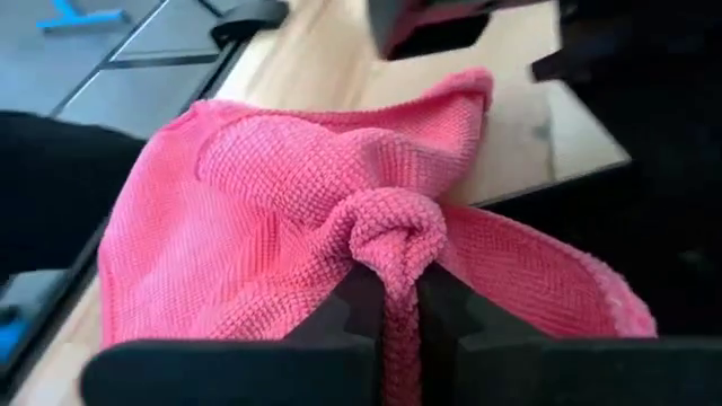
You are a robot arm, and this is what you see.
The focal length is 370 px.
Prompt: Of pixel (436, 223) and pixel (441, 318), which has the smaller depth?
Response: pixel (441, 318)

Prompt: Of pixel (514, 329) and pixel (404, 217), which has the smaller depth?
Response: pixel (514, 329)

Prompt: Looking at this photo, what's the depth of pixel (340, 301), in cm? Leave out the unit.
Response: 7.0

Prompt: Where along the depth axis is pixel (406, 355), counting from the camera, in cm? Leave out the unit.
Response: 7.6

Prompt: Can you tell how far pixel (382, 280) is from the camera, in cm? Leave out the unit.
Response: 8.0

